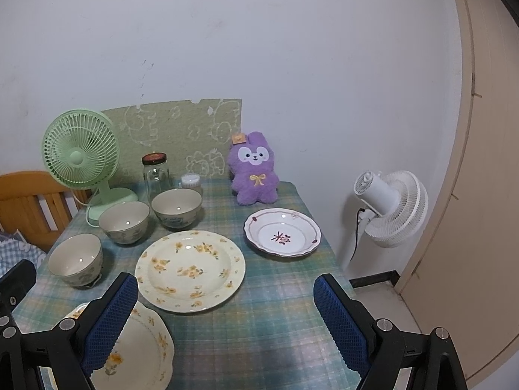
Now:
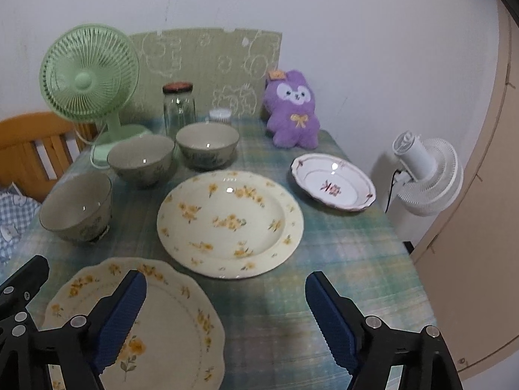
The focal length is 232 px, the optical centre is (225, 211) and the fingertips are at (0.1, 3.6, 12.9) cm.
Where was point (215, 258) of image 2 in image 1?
[175, 298]
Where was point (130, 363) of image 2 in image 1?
[112, 370]
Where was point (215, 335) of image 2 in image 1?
[168, 350]
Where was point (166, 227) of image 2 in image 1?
[141, 276]
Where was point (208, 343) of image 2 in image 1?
[164, 355]
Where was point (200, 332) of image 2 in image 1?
[160, 348]
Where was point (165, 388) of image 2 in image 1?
[134, 386]
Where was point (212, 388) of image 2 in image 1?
[163, 385]
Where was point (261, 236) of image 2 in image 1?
[212, 281]
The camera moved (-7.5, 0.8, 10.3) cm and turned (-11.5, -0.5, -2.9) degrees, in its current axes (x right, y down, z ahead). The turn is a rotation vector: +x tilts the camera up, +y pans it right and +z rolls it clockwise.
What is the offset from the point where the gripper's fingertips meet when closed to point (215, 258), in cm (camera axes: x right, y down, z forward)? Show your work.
Match in image 1: (175, 298)
Lens distortion: too large to triangulate
Depth ≈ 27.0 cm
Right of the camera = (x - centre x) · depth / focal length = (215 - 225) · 27.0 / 232 = -1.2 cm
Down from the camera = (y - centre y) · depth / focal length = (258 - 211) · 27.0 / 232 = 5.5 cm
From the fingertips = (right, down, depth) - fingertips = (-1.2, 5.5, 27.0) - (0.1, 3.6, 12.9) = (-1.3, 1.9, 14.1) cm
If I closed now, would that point be between the fingertips? no
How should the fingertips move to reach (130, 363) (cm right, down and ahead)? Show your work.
Match in image 1: (112, 370)
Lens distortion: too large to triangulate
Depth ≈ 19.3 cm
Right of the camera ≈ -10.1 cm
Down from the camera ≈ 16.2 cm
From the fingertips = (right, down, depth) - fingertips = (-10.1, 16.2, 19.3) - (0.1, 3.6, 12.9) = (-10.2, 12.6, 6.4) cm
If I closed now, would that point be between the fingertips? no
